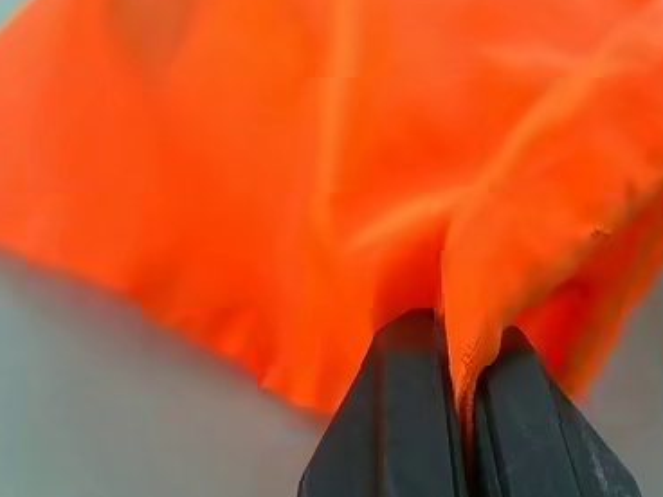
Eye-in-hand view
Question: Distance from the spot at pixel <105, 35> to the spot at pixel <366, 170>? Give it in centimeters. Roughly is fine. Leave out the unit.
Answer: 8

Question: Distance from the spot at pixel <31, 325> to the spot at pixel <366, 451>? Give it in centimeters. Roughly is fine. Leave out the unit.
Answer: 9

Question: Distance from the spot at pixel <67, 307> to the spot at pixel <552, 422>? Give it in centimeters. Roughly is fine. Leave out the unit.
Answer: 10

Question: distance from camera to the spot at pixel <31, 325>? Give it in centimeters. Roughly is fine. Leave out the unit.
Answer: 13

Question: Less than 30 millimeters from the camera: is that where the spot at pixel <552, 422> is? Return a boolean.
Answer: False

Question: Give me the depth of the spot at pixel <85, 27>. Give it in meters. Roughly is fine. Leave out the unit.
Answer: 0.16

